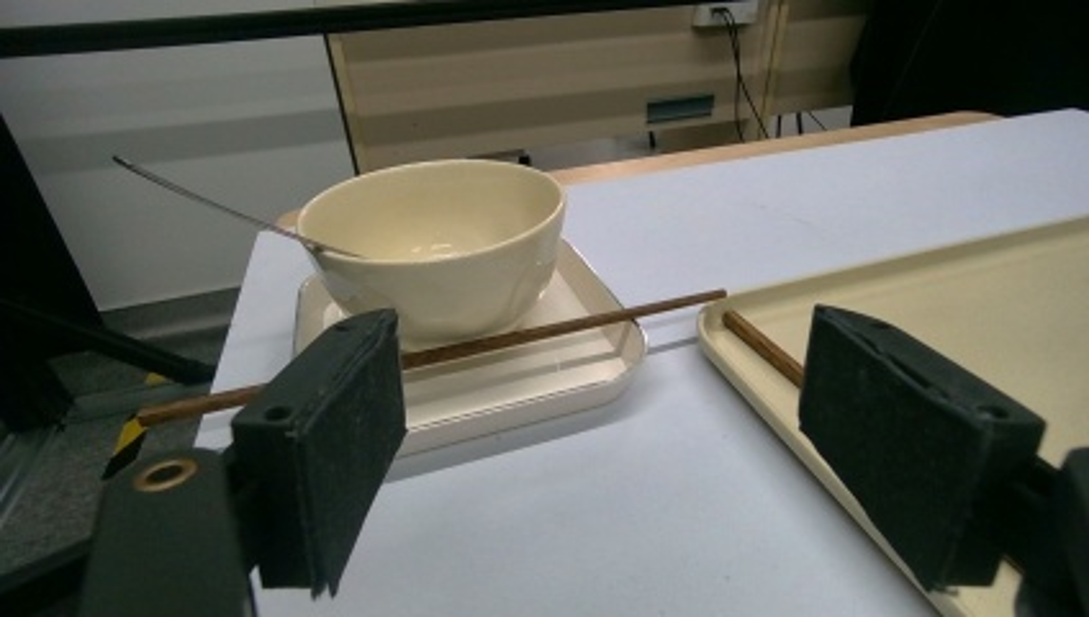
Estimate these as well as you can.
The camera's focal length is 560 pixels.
Q: What's the range from the camera to the small tray near (566, 368)?
A: 10.1 inches
Q: Which is at a greater distance from the camera, the stick near (191, 407) or the bowl near (450, 224)?
A: the bowl
Q: Could you tell me whether the bowl near (450, 224) would fit into a gap 3 inches wide? Answer yes or no.
A: no
